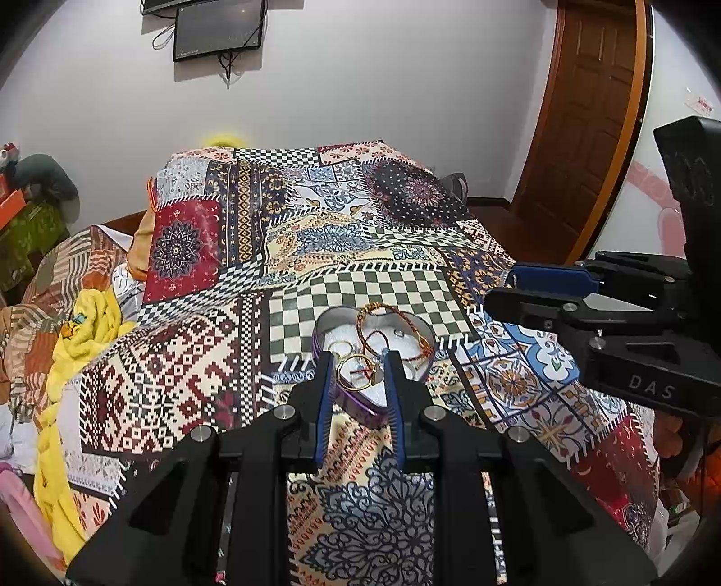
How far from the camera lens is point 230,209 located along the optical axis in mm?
494

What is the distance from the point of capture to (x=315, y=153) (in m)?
0.720

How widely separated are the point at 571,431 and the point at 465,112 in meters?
1.810

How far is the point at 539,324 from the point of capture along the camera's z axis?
0.106m

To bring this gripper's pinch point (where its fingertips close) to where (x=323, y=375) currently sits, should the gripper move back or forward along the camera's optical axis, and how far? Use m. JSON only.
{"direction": "back", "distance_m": 0.029}

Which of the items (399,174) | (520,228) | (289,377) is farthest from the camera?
(520,228)

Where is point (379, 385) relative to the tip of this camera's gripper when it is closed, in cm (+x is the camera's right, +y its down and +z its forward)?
(1.3, 3.4, 6.4)

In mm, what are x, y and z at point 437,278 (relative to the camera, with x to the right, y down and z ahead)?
(92, -15, 325)

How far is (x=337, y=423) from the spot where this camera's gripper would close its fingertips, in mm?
92

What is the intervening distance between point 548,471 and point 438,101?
1745mm

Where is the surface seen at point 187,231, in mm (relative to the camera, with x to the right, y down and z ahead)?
(-334, -114, 446)

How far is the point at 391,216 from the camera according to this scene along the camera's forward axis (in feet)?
1.979

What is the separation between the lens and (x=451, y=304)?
305 mm

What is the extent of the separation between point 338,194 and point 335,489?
57.1 centimetres

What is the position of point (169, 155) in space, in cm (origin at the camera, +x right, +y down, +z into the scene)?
(-94.0, -66.4, 99.2)

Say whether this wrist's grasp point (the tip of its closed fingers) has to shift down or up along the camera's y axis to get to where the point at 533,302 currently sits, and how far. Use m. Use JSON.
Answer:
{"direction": "up", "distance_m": 0.029}

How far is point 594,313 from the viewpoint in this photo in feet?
0.276

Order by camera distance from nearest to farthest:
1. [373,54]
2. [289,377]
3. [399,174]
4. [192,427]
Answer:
[192,427] < [289,377] < [399,174] < [373,54]

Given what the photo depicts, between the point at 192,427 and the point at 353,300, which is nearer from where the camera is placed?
the point at 192,427

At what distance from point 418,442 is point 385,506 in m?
0.120

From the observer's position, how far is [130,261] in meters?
0.435

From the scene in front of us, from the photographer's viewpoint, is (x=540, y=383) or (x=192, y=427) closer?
(x=192, y=427)

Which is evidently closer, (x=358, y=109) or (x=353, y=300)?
(x=353, y=300)

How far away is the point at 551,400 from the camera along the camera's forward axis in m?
0.202

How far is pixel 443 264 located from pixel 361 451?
0.253 metres

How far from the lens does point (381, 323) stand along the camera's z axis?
240mm

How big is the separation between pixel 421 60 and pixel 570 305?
1614mm
